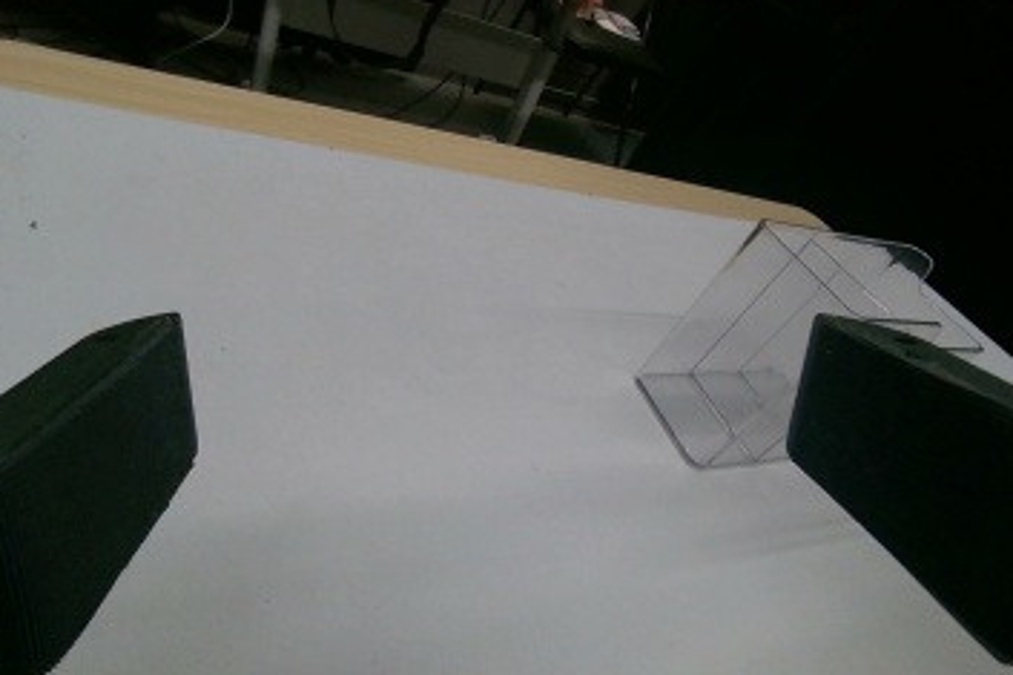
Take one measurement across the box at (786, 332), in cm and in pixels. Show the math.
Physical size ≈ 16.2 cm
Opposite edges: (652, 406), (927, 257)
Size in the image = √((927 - 652)² + (406 - 257)²) = 313 px
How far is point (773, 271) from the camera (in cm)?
25.4
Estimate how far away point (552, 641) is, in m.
0.206
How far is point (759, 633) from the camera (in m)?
0.238
